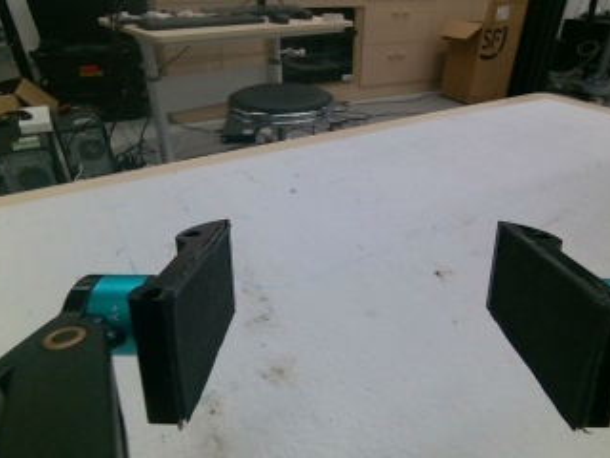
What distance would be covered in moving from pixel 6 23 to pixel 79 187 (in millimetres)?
2618

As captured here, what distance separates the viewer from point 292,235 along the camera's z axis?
12.12 inches

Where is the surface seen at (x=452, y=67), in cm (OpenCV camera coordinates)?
(107.2, -116.8, 294.5)

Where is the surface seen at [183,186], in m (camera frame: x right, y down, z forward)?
(-0.108, -0.039, 0.376)

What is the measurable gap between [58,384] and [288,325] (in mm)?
181

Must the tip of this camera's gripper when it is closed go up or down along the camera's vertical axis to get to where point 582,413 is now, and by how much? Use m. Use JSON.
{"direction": "down", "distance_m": 0.025}

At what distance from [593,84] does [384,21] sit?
1.795 meters

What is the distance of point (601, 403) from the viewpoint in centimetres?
6.8

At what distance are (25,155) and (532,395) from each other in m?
1.429

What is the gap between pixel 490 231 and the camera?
31.0 cm

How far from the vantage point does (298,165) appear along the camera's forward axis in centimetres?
41.4

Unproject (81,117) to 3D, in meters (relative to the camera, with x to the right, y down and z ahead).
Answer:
(-0.808, -0.403, 1.522)

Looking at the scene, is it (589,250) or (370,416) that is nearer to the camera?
(370,416)

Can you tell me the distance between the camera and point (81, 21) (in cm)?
234.9

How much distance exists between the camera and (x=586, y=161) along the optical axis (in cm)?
42.7

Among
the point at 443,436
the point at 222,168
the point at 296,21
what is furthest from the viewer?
the point at 296,21

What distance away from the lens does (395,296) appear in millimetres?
250

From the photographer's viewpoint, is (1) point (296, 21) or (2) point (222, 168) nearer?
(2) point (222, 168)

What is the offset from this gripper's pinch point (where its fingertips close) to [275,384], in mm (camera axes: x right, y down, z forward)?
(-28, 67, 86)

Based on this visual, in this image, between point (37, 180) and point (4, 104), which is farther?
point (4, 104)

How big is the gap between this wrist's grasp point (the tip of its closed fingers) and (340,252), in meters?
0.176

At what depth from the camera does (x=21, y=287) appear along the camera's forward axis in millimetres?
261

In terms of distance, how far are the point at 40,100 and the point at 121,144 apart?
17.70 inches

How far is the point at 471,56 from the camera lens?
277.0 centimetres

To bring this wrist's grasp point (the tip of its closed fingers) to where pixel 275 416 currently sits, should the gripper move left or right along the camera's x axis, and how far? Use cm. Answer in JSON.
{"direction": "left", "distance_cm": 2.7}

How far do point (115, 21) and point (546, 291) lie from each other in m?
1.729

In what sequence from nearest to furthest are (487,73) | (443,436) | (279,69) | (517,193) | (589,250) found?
(443,436), (589,250), (517,193), (279,69), (487,73)
